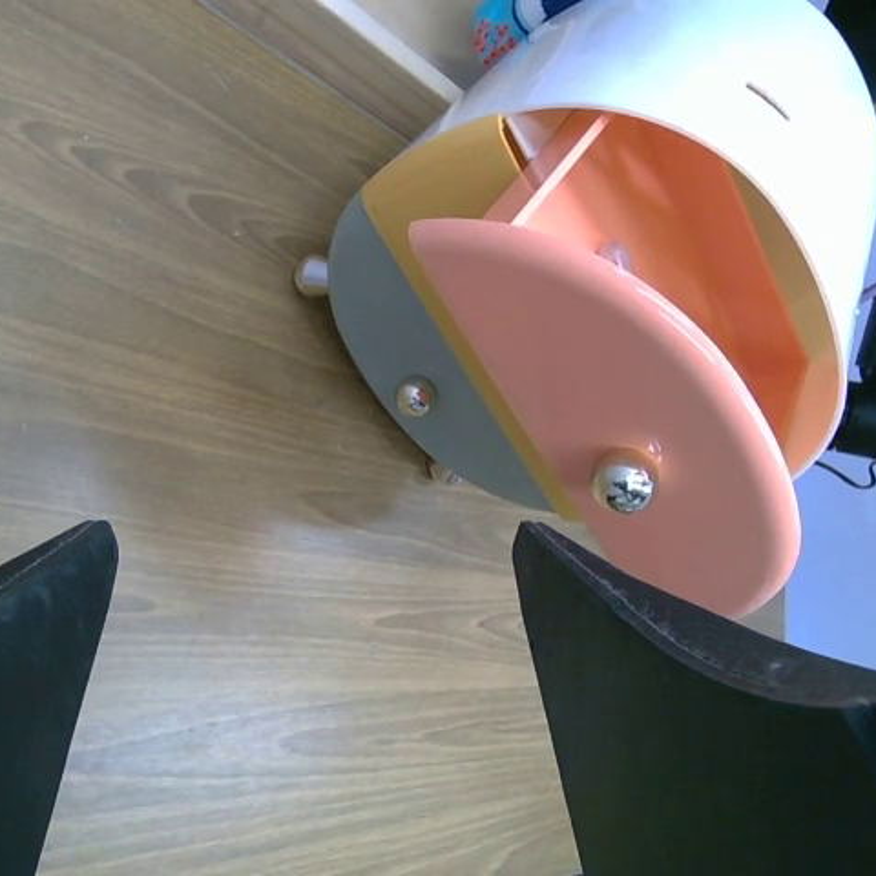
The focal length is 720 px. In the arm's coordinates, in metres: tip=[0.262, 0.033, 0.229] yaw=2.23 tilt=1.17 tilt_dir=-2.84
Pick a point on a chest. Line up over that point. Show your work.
Chest: at (705, 110)
Spot straight below the gripper: (18, 550)
Gap right in the picture ~ 0.160 m
Gap up in the picture ~ 0.157 m
Picture right, in the arm's axes = (cos(yaw), sin(yaw)) = (cos(2.23), sin(2.23)) = (-0.612, 0.790)
Picture up, in the arm's axes = (-sin(yaw), cos(yaw)) = (-0.790, -0.612)
Move = gap right * picture right + gap up * picture up = 0.160 * (-0.612, 0.790) + 0.157 * (-0.790, -0.612) = (-0.222, 0.030) m
Target = tip + move = (0.262, 0.033) + (-0.222, 0.030) = (0.040, 0.063) m
Length of the move = sqrt((-0.222)**2 + 0.030**2) = 0.224 m
Already lined up (within 0.02 m)? 0.224 >= 0.02, so no
